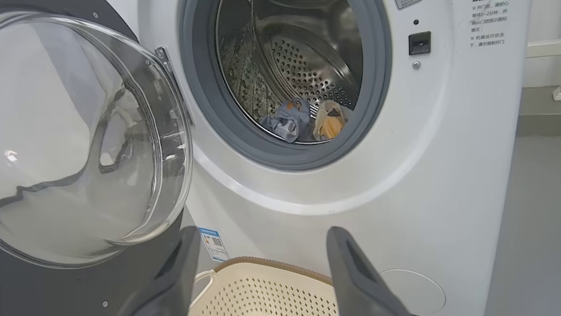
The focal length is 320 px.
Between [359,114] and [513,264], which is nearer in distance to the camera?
[359,114]

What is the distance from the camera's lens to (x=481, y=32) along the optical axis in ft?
0.993

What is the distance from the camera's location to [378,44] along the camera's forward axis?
36.5 centimetres

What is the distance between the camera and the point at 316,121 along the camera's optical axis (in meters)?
0.604

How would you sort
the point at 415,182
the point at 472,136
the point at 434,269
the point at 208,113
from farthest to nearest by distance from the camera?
the point at 208,113 → the point at 434,269 → the point at 415,182 → the point at 472,136

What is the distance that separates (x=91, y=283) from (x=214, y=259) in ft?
1.433

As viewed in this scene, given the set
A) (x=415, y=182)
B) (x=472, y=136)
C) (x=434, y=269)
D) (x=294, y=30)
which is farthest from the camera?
(x=294, y=30)

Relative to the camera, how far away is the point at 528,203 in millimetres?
721

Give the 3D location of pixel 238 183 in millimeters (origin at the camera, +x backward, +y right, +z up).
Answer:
(-583, -78, -47)

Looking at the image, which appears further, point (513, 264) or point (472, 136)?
point (513, 264)

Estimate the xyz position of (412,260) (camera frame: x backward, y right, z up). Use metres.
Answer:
(-0.464, 0.191, -0.149)

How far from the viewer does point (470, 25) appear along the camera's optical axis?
11.98 inches

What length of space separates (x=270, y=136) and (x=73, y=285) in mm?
380

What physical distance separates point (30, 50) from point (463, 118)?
1.443 feet

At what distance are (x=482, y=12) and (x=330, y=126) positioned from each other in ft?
1.021

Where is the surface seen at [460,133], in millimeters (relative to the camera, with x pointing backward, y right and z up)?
(-352, 189, 25)

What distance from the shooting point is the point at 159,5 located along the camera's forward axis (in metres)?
0.473

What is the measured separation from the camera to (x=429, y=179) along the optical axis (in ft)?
1.287

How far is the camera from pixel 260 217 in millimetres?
582

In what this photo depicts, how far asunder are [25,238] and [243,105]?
1.345 ft

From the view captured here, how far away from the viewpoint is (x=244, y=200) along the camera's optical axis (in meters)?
0.577

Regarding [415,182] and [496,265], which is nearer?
[415,182]

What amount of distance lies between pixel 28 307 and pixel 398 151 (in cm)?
43.3
